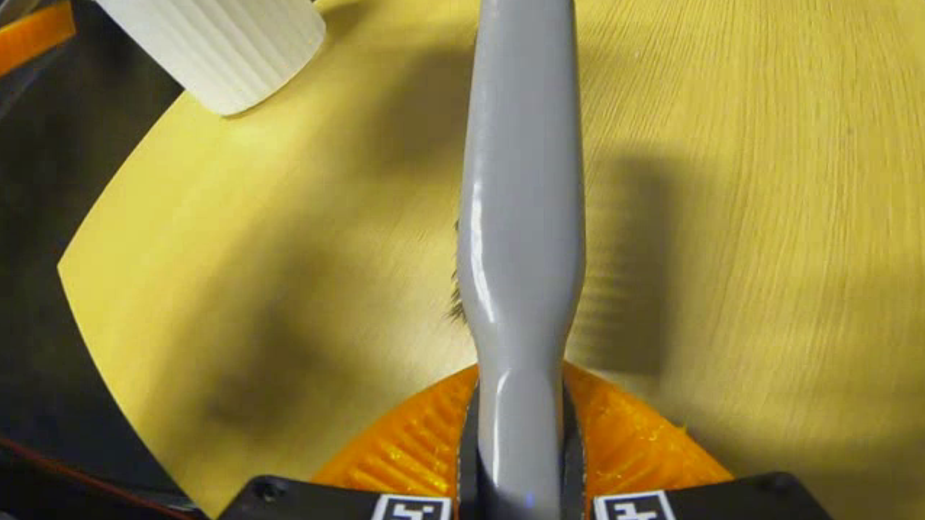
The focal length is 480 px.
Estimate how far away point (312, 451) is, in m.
0.176
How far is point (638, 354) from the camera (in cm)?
16.1
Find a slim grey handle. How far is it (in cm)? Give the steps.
Pixel: (524, 155)
Endpoints: (463, 296), (577, 296)
Apparent size = 577 - 463 = 114 px
Physical size ≈ 2.5 cm
Distance from the camera = focal length · physical size / apparent size = 480 · 2.5 / 114 = 10.5 cm
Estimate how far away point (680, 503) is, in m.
0.067
